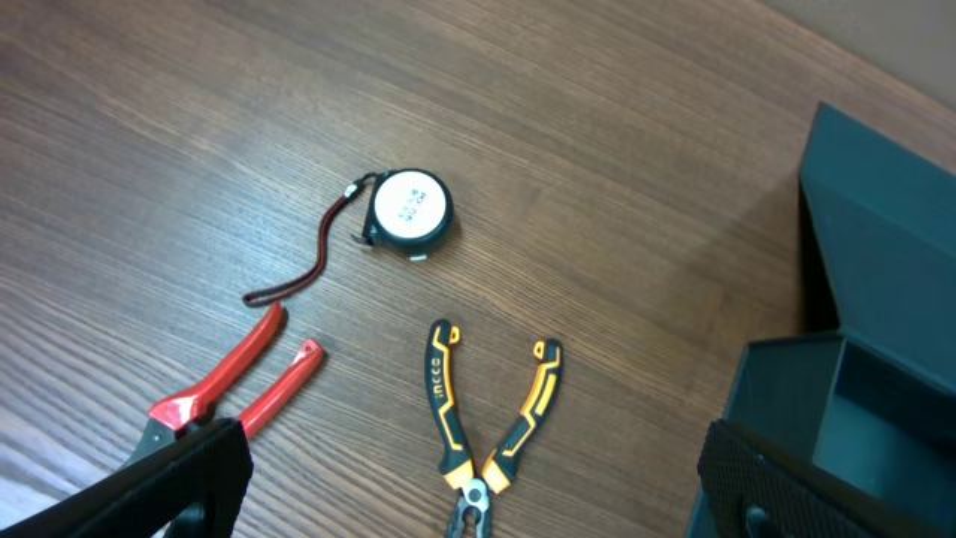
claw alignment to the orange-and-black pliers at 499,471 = right by 1.3 cm, down by 16.8 cm
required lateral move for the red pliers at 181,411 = left
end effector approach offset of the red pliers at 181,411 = 14.3 cm
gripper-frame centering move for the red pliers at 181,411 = left by 17.1 cm, down by 12.3 cm
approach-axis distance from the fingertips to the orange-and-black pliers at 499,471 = 14.1 cm
